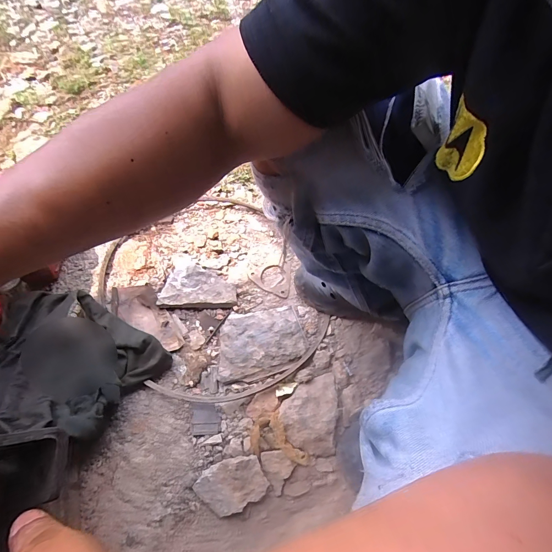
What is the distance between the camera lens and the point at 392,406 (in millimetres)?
224

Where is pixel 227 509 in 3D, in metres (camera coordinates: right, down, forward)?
(-0.069, 0.330, 0.455)

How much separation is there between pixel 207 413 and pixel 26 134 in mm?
1074

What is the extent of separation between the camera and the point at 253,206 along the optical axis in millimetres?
795

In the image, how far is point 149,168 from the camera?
0.729ft

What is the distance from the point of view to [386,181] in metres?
0.271

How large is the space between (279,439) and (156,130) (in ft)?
1.548

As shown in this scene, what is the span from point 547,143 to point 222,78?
0.197m

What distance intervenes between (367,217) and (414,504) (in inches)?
8.37

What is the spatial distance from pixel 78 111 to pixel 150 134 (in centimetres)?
111.8

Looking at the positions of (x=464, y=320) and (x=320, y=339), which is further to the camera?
(x=320, y=339)

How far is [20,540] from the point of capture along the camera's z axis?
0.565 ft

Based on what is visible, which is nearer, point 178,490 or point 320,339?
point 178,490

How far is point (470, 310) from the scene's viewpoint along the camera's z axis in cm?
26.5

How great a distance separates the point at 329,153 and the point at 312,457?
1.511 feet

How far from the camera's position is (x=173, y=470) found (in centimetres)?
49.1

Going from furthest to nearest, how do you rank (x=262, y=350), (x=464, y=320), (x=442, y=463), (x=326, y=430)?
(x=262, y=350)
(x=326, y=430)
(x=464, y=320)
(x=442, y=463)

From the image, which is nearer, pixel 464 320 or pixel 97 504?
pixel 464 320

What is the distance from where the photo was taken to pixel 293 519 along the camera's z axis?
483 millimetres

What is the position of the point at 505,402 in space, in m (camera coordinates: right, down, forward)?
(0.145, 0.080, 0.205)

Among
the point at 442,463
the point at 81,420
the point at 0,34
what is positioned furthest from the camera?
the point at 0,34

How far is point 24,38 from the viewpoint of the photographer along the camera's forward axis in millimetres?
1449

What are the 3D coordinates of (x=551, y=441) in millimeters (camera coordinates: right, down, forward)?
(158, 95, 187)
